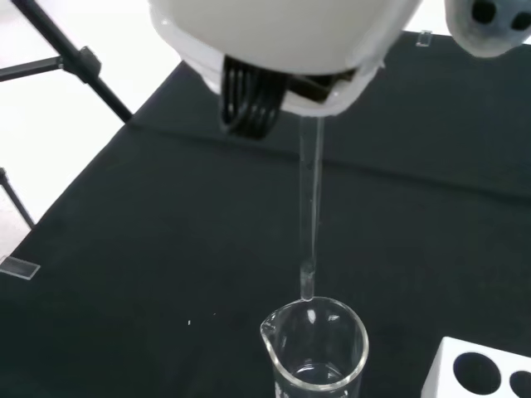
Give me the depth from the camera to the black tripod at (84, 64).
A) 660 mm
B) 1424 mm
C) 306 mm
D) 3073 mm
A
